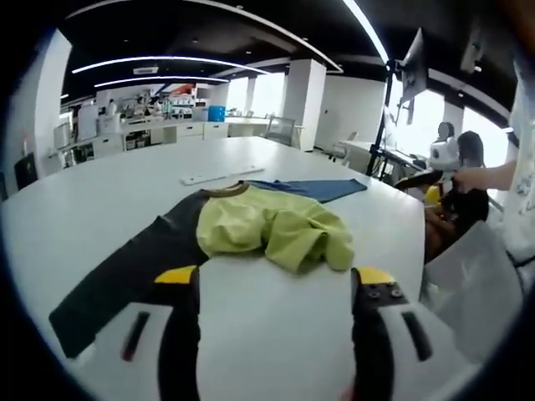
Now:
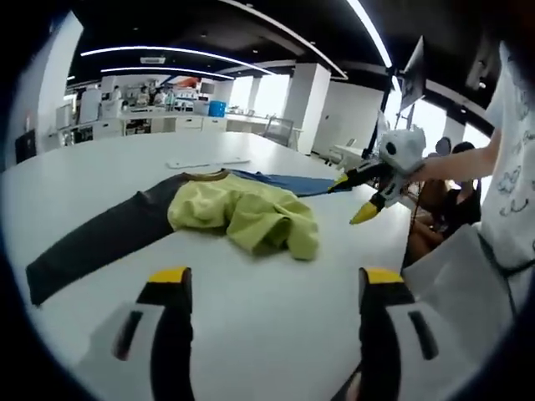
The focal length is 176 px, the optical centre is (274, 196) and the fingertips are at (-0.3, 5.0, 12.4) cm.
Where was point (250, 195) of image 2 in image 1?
[285, 212]
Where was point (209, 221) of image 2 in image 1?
[247, 245]
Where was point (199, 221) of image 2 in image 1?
[236, 246]
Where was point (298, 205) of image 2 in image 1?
[327, 216]
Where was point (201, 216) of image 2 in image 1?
[238, 241]
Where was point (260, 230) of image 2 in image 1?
[301, 248]
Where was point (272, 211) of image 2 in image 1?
[308, 227]
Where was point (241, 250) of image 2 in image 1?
[284, 270]
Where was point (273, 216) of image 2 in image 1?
[312, 233]
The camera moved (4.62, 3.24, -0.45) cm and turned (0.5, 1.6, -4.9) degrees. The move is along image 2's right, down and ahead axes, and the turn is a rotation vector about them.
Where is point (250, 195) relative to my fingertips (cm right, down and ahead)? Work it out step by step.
Same point in image 1: (285, 212)
Lens distortion: small
Corrected for the turn = (285, 212) rotated by (-0.5, -1.6, 4.9) degrees = (279, 214)
Disparity in x = 279 − 250 = 29 px
Pixels from centre = 279 − 274 = 5 px
Depth = (focal length × move right − pixels from centre × move ahead) / disparity = (176 × 4.62 − 5 × (-0.45)) / 29 = (813.12 − (-2.25)) / 29 = 815.37 / 29 = 28.1 cm
Right of the camera = (x − centre x) × depth / focal length = (250 − 274) × 28.1 / 176 = -3.8 cm
Down from the camera = (y − centre y) × depth / focal length = (195 − 196) × 28.1 / 176 = -0.2 cm
From the fingertips = (right, down, depth) − fingertips = (-3.8, -0.2, 28.1) − (-0.3, 5.0, 12.4) = (-3.5, -5.2, 15.7) cm
Between the fingers? no
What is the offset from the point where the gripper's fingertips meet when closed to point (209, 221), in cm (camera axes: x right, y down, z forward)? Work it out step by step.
Same point in image 1: (247, 245)
Lens distortion: too large to triangulate
Depth by eye ≈ 26.1 cm
Right of the camera ≈ -10.1 cm
Down from the camera ≈ 3.9 cm
From the fingertips = (right, down, depth) − fingertips = (-10.1, 3.9, 26.1) − (-0.3, 5.0, 12.4) = (-9.8, -1.1, 13.7) cm
Between the fingers? no
